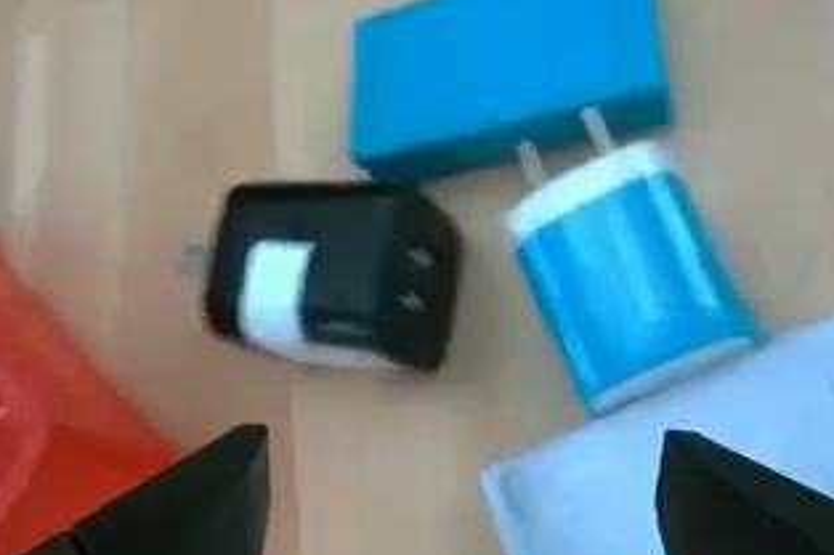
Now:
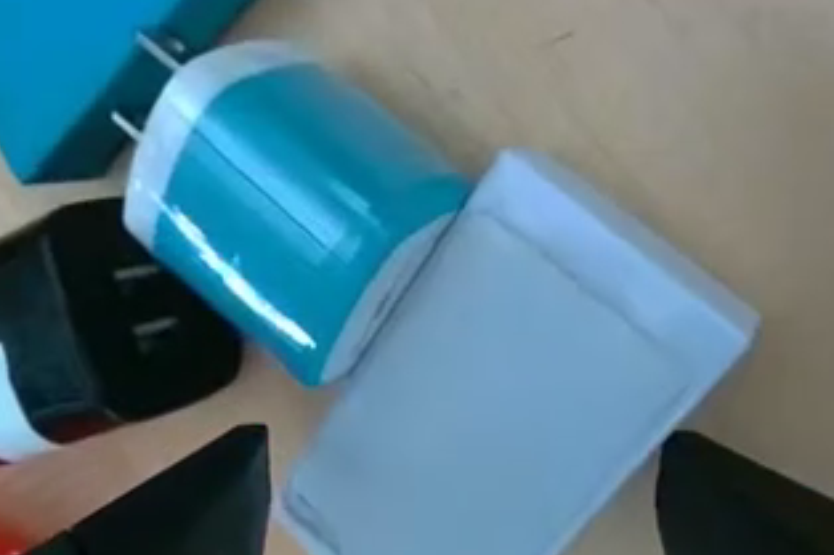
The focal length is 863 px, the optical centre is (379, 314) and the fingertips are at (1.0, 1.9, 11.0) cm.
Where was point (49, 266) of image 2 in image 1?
[381, 222]
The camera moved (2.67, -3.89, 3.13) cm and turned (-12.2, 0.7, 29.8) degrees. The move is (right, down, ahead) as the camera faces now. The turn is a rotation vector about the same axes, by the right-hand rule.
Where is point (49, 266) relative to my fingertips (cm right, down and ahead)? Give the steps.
Match in image 1: (381, 222)
Lens distortion: small
Corrected for the turn = (381, 222) rotated by (12.2, -0.7, -29.8) degrees = (274, 52)
Parallax in x = 274 - 49 = 225 px
Pixels from centre = 274 - 379 = -105 px
Depth = (focal length * move right - pixels from centre * move ahead) / parallax = (863 * 2.67 - (-105) * 3.13) / 225 = (2304.21 - (-328.65)) / 225 = 2632.86 / 225 = 11.7 cm
Right of the camera = (x - centre x) * depth / focal length = (49 - 379) * 11.7 / 863 = -4.5 cm
Down from the camera = (y - centre y) * depth / focal length = (266 - 314) * 11.7 / 863 = -0.7 cm
Offset = (right, down, depth) - fingertips = (-4.5, -0.7, 11.7) - (1.0, 1.9, 11.0) = (-5.5, -2.6, 0.7) cm
Is that point where the fingertips would close? no
